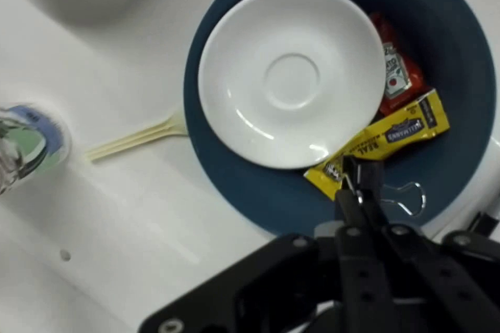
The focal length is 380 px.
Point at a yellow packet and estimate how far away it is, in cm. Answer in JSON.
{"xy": [413, 124], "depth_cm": 24.3}
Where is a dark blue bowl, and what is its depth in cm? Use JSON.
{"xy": [272, 195], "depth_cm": 26.8}
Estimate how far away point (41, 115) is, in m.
0.316
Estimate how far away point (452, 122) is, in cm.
22.9
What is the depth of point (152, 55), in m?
0.296
